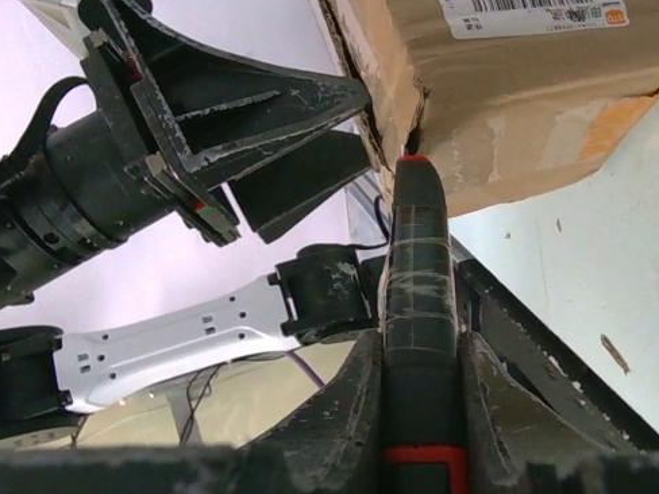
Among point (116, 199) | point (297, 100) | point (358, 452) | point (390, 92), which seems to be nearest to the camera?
point (358, 452)

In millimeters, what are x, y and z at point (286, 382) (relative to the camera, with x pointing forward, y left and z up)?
(967, 66, -222)

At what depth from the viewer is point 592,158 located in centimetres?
26.9

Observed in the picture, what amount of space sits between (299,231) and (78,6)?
22.93 inches

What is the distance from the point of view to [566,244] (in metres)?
0.344

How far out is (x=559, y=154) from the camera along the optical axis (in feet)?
0.837

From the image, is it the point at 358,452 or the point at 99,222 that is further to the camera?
the point at 99,222

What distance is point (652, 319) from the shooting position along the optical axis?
0.279 meters

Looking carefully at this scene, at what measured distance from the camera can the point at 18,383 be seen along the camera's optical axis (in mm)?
513

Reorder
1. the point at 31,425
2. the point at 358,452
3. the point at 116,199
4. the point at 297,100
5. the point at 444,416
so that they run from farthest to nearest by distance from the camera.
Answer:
the point at 31,425 → the point at 116,199 → the point at 297,100 → the point at 444,416 → the point at 358,452

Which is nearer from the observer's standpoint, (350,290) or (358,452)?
(358,452)

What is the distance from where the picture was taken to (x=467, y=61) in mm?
211

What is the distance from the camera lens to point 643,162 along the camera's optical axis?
263 mm

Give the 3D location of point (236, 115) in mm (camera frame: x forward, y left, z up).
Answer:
(266, 39, 57)

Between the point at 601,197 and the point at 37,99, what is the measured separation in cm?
63.4

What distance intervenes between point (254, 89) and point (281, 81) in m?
0.012

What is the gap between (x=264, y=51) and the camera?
2.442 ft

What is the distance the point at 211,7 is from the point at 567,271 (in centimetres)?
54.3

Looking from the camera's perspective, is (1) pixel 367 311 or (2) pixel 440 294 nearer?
(2) pixel 440 294

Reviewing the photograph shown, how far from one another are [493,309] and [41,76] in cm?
55.6

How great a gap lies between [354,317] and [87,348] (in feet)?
0.745

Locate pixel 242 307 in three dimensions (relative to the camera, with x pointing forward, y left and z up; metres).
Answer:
(0.529, 0.074, -0.053)

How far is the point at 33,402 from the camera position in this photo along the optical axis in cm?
51.0
